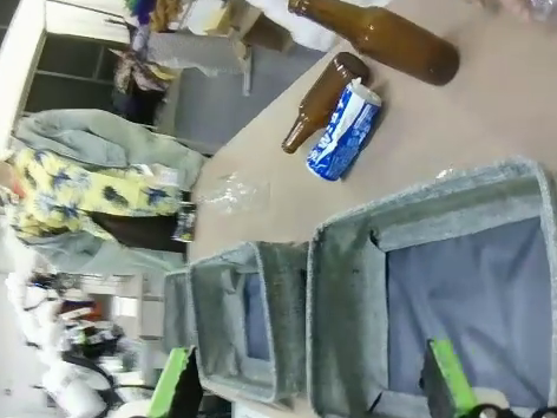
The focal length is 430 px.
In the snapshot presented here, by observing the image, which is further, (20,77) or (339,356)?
(20,77)

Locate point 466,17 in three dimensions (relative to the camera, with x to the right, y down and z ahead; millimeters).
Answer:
(204, -215, 405)

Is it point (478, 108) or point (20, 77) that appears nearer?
point (478, 108)

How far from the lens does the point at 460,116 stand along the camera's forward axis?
0.407m

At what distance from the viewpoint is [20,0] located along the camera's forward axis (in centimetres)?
381.2

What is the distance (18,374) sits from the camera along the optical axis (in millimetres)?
4226

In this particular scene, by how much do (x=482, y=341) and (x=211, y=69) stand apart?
2.559 metres

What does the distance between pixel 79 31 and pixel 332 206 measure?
17.066 ft

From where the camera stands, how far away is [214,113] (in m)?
3.866

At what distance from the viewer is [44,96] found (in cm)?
457.5

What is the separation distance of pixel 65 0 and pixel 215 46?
2.862 metres

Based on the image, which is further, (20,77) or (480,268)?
(20,77)

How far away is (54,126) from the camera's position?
1177mm

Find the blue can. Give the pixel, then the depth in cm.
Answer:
(343, 131), 52.6 cm

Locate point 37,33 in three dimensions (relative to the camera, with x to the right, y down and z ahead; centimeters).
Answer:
(-283.5, -206.9, 414.2)

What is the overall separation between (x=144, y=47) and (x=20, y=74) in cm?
284.8

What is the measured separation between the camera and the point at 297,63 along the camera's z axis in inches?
99.69

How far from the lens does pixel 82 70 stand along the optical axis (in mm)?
4807
